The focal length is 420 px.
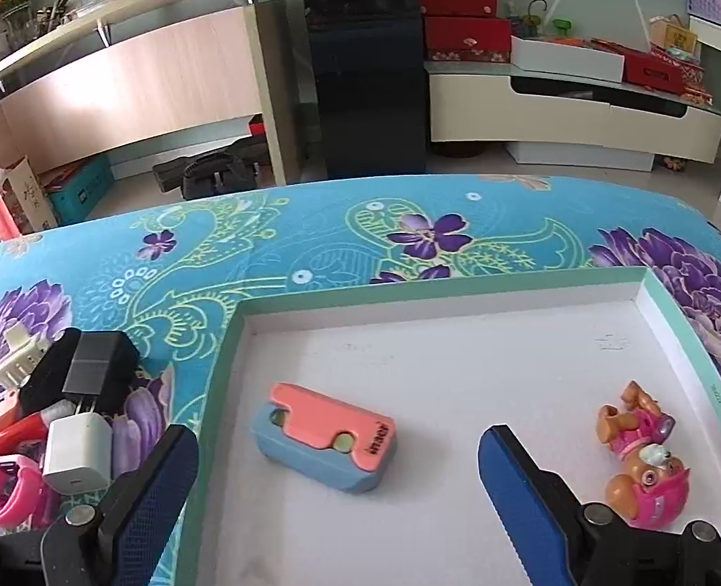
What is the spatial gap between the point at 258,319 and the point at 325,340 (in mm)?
45

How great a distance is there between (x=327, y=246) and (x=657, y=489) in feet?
0.920

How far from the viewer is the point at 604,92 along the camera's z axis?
43.68 inches

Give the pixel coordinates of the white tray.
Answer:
(695, 342)

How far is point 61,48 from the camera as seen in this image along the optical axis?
3.755ft

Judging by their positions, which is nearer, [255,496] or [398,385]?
[255,496]

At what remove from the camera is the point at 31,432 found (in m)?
0.199

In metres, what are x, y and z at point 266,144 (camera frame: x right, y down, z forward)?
(-0.299, -0.483, 1.257)

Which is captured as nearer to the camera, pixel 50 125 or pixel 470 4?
pixel 470 4

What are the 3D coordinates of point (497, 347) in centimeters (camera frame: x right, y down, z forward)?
(8.5, 3.2, 24.3)

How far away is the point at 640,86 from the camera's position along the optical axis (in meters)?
1.131

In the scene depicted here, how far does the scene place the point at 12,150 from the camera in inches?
45.67

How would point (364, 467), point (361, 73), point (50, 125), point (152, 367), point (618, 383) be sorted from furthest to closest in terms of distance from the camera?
1. point (50, 125)
2. point (361, 73)
3. point (152, 367)
4. point (618, 383)
5. point (364, 467)

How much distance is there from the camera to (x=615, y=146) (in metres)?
1.224

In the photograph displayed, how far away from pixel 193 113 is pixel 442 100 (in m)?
0.837

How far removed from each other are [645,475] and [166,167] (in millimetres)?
1424

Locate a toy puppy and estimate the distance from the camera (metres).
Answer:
[641, 457], 0.147 metres

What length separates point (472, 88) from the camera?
111.9 cm

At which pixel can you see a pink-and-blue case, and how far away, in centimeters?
(331, 443), 18.5 centimeters

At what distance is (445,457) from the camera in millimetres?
194
